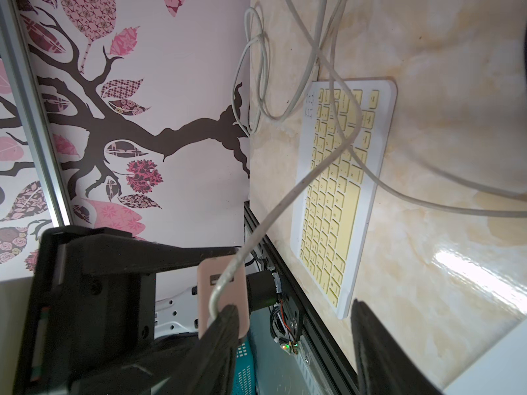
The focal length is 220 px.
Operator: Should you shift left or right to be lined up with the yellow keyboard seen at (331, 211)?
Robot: right
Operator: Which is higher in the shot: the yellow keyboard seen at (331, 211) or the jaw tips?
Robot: the yellow keyboard seen at (331, 211)
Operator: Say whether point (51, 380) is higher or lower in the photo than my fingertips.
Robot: lower
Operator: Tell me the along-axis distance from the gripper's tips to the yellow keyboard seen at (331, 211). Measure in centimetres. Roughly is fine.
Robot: approximately 17 centimetres
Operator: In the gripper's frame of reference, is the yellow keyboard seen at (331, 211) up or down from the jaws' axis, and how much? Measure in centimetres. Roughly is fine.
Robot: down 5 centimetres
